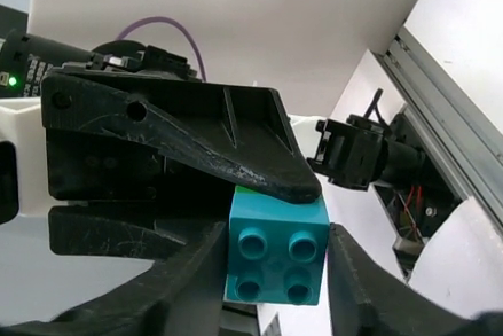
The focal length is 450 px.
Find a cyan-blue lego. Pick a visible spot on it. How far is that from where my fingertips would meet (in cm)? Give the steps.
Where the fingertips would meet: pixel (276, 232), depth ≈ 14.9 cm
Cyan-blue lego: pixel (277, 237), depth ≈ 14.0 cm
Forward = object depth − fingertip depth = 14.0 − 14.9 = -0.9 cm
Right of the fingertips ≈ 0.1 cm
Down from the fingertips ≈ 0.1 cm
Distance = √(forward² + right² + down²) = √((-0.9)² + 0.1² + 0.1²) = 0.9 cm
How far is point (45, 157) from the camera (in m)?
0.215
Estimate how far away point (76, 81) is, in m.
0.180
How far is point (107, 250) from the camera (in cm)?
20.1
